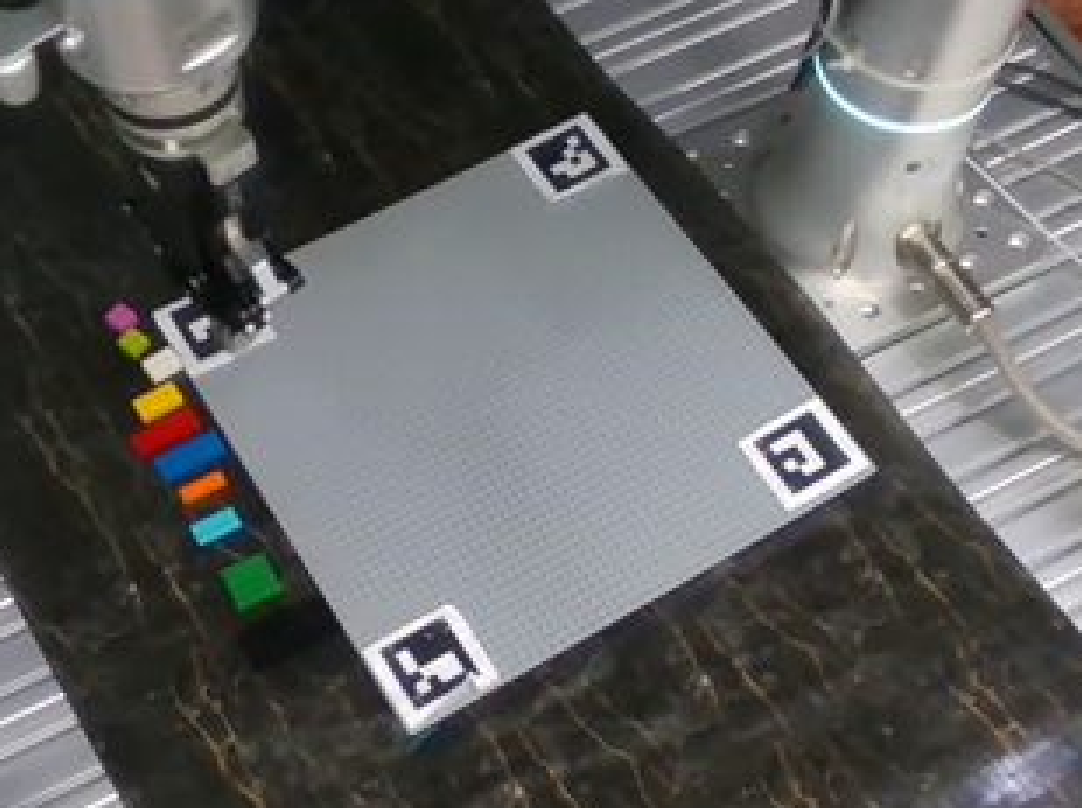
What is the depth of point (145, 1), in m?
0.701
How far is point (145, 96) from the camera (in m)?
0.747
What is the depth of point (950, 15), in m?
0.989
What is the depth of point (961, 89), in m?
1.051
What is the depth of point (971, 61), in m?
1.029
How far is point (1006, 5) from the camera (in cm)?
99.3
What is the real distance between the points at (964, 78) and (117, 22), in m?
0.580
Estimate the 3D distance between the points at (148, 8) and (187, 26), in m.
0.021
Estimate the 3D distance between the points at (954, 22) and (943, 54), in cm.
2.7
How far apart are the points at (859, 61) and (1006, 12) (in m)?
0.096
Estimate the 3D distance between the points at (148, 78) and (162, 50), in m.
0.018
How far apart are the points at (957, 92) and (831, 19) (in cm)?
9.6
